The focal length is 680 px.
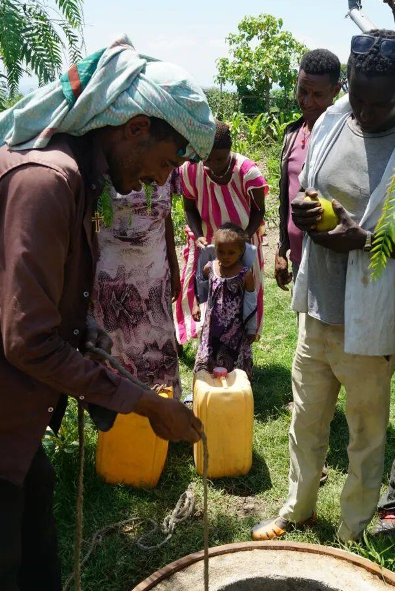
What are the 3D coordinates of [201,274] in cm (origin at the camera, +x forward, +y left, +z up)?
(433, -3, 13)

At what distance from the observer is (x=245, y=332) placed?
4228 mm

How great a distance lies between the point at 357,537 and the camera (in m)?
2.85

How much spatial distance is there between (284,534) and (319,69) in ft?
8.17

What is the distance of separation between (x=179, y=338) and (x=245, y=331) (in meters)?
0.76

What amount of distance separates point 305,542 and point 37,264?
167 centimetres

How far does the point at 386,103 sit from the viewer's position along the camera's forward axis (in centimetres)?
241

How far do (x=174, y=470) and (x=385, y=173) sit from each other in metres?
2.07

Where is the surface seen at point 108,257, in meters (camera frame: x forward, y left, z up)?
(3.76, 0.48, 0.21)

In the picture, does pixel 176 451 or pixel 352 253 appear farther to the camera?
pixel 176 451

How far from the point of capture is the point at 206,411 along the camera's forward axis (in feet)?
11.7

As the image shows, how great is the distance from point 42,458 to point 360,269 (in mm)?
1314

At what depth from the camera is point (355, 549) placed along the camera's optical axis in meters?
2.83

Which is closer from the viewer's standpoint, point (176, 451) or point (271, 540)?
point (271, 540)

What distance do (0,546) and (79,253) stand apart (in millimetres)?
825

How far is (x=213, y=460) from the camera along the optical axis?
360 centimetres

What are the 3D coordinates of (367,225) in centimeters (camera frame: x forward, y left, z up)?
(252, -64, 27)

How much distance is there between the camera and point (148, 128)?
1.83 m

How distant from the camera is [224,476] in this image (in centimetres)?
366

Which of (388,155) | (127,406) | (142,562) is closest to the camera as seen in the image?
(127,406)

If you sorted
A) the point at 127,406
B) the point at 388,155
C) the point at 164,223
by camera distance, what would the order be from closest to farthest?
1. the point at 127,406
2. the point at 388,155
3. the point at 164,223

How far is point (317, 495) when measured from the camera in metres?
3.31

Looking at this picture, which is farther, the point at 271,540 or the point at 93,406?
the point at 271,540
